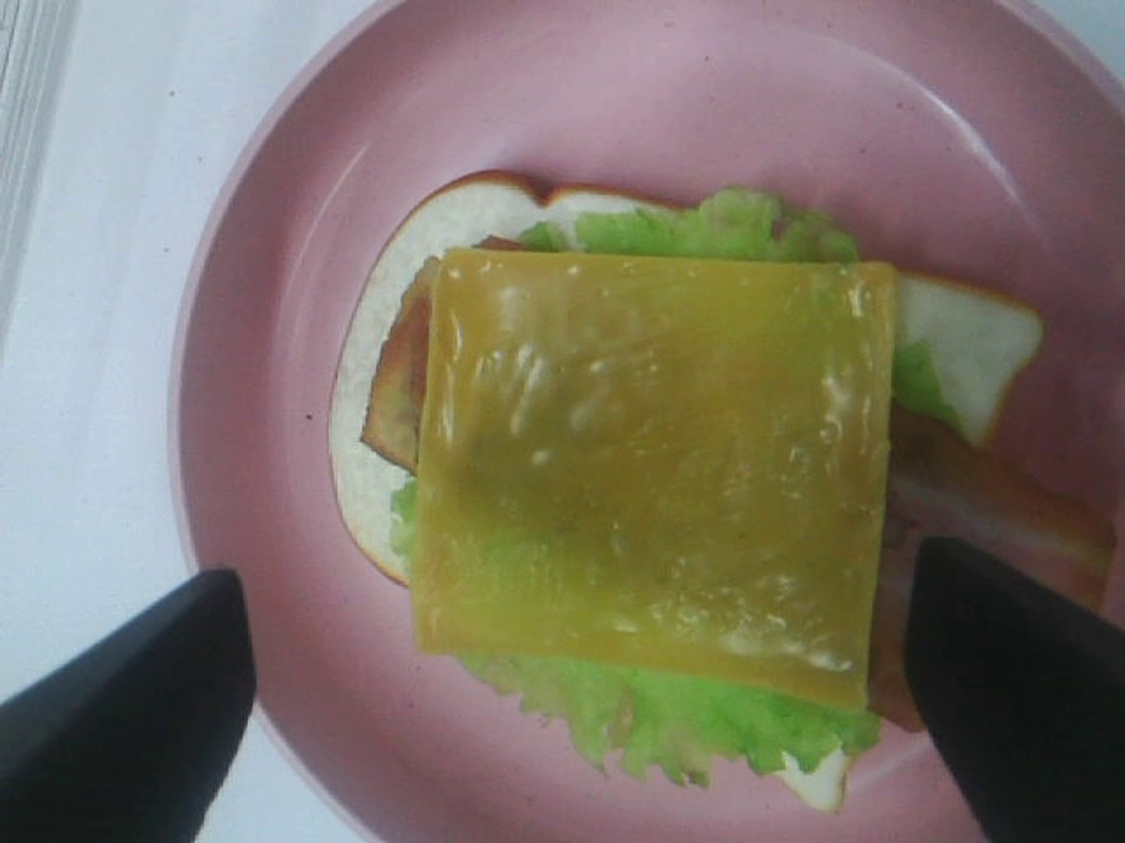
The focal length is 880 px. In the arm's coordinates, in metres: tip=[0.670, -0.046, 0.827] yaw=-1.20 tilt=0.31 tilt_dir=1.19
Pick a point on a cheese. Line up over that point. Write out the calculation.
Cheese: at (654, 446)
Going straight down, the gripper lands at: (611, 522)
Gap right in the image: about 0.008 m
Gap up in the image: about 0.014 m
Image right, in the arm's axes = (cos(yaw), sin(yaw)) = (cos(-1.20), sin(-1.20)) = (0.362, -0.932)
Image up, in the arm's axes = (-sin(yaw), cos(yaw)) = (0.932, 0.362)
Move = gap right * image right + gap up * image up = 0.008 * (0.362, -0.932) + 0.014 * (0.932, 0.362) = (0.016, -0.002) m
Goal = tip + move = (0.670, -0.046) + (0.016, -0.002) = (0.686, -0.048) m
Distance to move = sqrt(0.016^2 + (-0.002)^2) = 0.016 m
Lined up already (within 0.02 m)? 0.016 < 0.02, so yes
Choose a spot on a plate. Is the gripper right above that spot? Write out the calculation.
Plate: at (955, 130)
Going straight down, the gripper lands at: (611, 522)
Gap right in the image: about 0.062 m
Gap up in the image: about 0.074 m
Image right, in the arm's axes = (cos(yaw), sin(yaw)) = (cos(-1.20), sin(-1.20)) = (0.362, -0.932)
Image up, in the arm's axes = (-sin(yaw), cos(yaw)) = (0.932, 0.362)
Move = gap right * image right + gap up * image up = 0.062 * (0.362, -0.932) + 0.074 * (0.932, 0.362) = (0.091, -0.031) m
Goal = tip + move = (0.670, -0.046) + (0.091, -0.031) = (0.761, -0.077) m
Distance to move = sqrt(0.091^2 + (-0.031)^2) = 0.096 m
Lined up (within 0.02 m)? 0.096 >= 0.02, so no
